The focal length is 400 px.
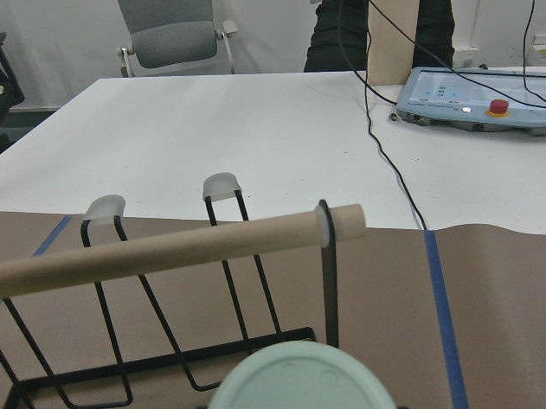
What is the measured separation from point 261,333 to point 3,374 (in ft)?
0.672

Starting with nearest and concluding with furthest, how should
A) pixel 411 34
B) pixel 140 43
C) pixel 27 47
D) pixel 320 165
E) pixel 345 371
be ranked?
pixel 345 371
pixel 320 165
pixel 411 34
pixel 140 43
pixel 27 47

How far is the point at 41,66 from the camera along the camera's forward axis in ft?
8.147

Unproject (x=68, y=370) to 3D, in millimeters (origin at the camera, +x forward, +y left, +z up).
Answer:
(311, 159, -129)

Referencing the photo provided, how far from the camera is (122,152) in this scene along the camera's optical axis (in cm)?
80.0

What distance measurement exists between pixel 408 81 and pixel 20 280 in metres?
0.855

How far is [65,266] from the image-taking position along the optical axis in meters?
0.152

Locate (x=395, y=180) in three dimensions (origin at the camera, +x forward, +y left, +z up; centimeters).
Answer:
(64.0, -19.5, 3.8)

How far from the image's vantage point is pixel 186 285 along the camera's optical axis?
0.368m

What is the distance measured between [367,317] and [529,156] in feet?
1.654

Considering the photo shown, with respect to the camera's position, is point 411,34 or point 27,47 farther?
point 27,47

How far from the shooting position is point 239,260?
38.7cm

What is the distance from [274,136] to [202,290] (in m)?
0.484

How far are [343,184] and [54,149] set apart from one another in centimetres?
60.6

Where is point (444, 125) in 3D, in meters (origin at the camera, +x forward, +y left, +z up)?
(0.755, -0.321, 0.148)

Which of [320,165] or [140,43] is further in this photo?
[140,43]

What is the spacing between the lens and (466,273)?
0.348 metres

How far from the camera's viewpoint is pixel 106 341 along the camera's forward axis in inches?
12.94

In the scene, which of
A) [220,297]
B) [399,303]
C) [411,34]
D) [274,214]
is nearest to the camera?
[399,303]

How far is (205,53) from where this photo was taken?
208.1 centimetres

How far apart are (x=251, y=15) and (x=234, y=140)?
5.275 ft

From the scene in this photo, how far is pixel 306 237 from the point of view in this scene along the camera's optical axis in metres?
0.155

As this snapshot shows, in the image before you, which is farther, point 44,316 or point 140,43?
point 140,43
